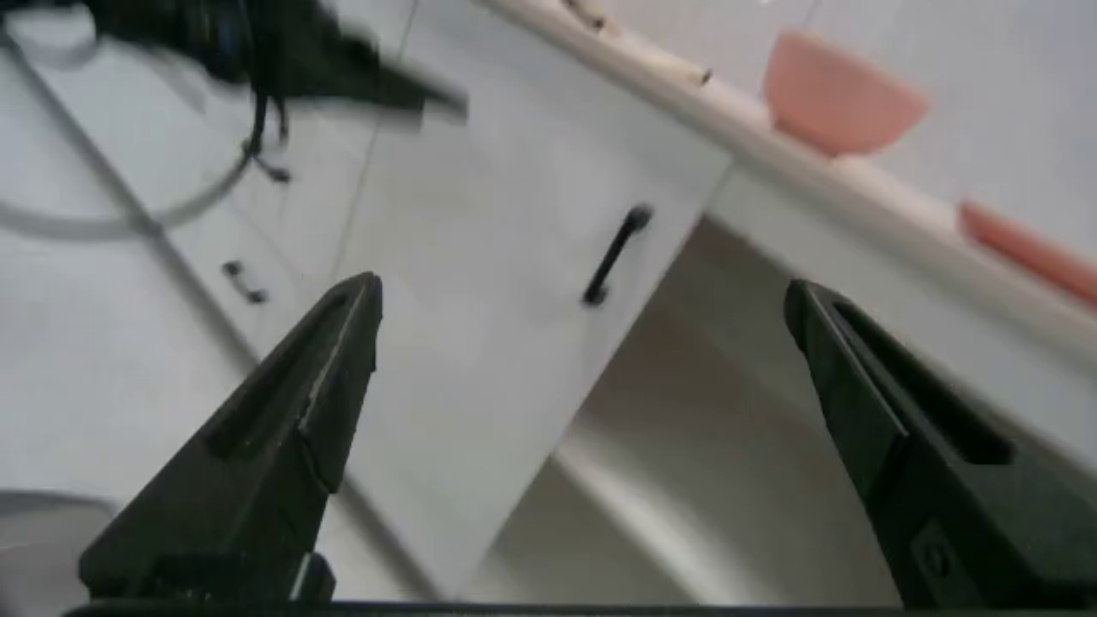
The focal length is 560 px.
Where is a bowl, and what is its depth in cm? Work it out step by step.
Position in the image: (844, 105)
Edge pixels: (768, 68), (900, 134)
Size in pixels = sqrt((900 - 768)^2 + (134 - 68)^2) = 148 px
Real size: about 12.3 cm
Depth = focal length * real size / size in pixels = 560 * 12.3 / 148 = 46.5 cm
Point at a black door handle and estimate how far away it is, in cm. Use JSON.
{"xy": [638, 220], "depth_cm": 46.1}
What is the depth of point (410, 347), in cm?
67.4
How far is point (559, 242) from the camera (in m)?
0.525
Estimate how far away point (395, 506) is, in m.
0.743
